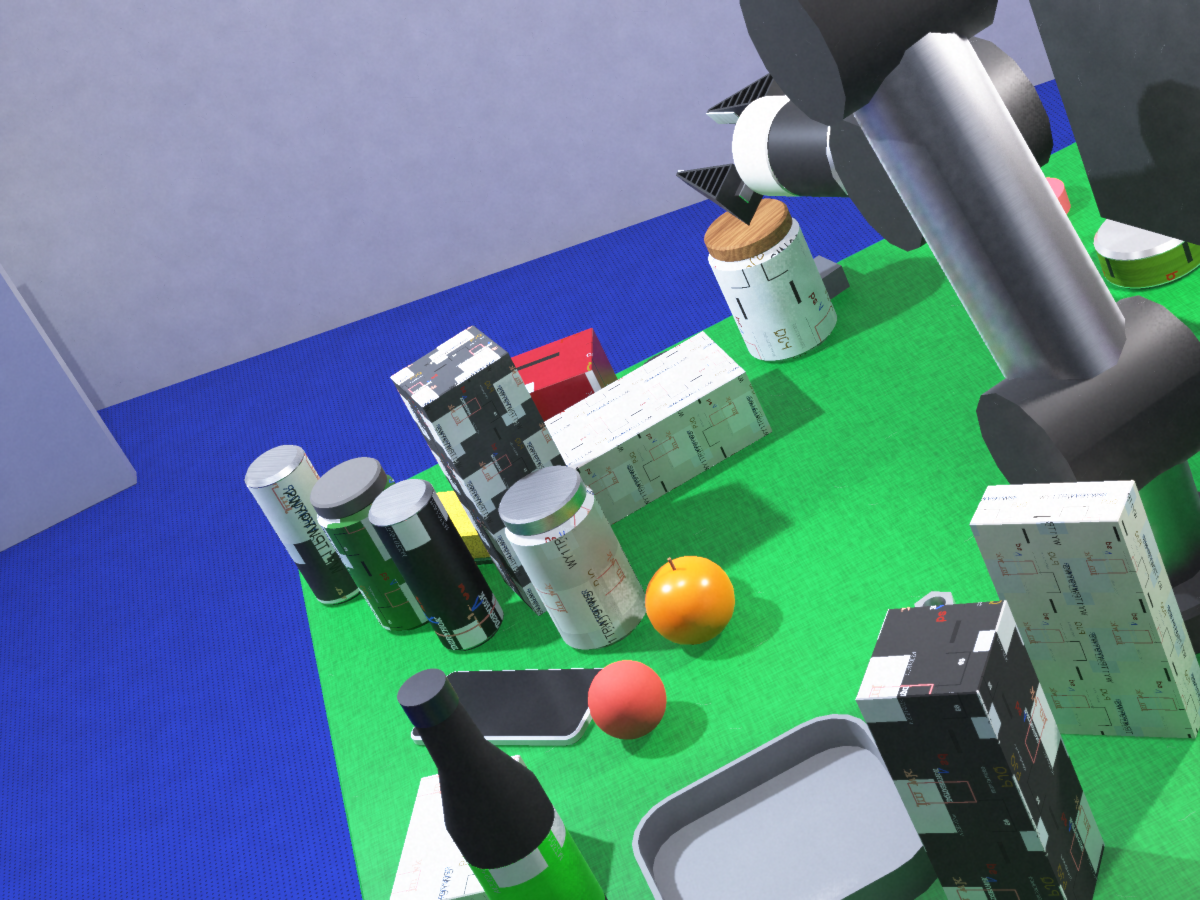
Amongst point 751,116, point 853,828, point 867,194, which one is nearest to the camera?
point 853,828

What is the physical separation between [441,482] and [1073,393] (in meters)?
0.743

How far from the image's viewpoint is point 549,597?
151.9 cm

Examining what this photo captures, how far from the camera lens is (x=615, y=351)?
390.0cm

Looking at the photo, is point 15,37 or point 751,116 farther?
point 15,37

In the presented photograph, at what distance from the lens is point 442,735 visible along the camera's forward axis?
117.6 centimetres

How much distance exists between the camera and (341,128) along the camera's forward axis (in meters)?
4.225

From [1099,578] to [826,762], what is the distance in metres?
0.244

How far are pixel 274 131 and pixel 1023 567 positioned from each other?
3.244m

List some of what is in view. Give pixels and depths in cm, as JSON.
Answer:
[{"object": "can", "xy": [298, 520], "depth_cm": 169.2}, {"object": "phone", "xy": [525, 704], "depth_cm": 151.1}]

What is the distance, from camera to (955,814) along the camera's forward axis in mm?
1115

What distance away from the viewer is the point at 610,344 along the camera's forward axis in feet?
12.892

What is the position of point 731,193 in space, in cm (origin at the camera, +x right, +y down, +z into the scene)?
(9.6, -18.8, 154.8)

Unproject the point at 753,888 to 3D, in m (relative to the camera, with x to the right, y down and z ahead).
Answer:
(0.093, 0.265, 1.276)

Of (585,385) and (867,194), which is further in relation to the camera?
(585,385)

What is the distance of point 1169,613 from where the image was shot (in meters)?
1.205

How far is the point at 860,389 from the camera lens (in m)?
1.682

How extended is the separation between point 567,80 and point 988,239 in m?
2.996
